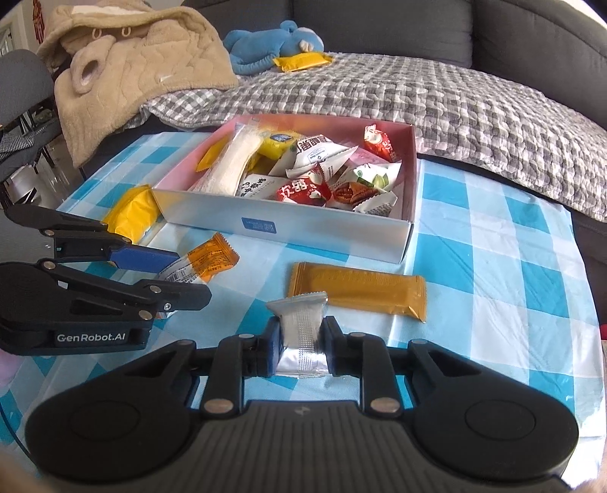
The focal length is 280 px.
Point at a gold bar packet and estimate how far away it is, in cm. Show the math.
Pixel: (351, 288)
Edges: (291, 275), (426, 300)
Size in the image = sqrt((426 - 291)**2 + (300 - 275)**2) = 137 px
Actual size ~ 10.6 cm
Distance = focal length * actual size / size in the image = 280 * 10.6 / 137 = 21.7 cm
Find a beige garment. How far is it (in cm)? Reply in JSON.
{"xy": [133, 54], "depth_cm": 56.3}
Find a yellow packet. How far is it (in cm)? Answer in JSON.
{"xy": [304, 60], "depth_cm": 52.4}
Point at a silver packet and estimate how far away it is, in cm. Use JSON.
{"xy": [302, 312], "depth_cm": 13.6}
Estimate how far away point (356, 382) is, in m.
0.164
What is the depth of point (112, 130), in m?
0.521
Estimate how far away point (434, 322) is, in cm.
18.5
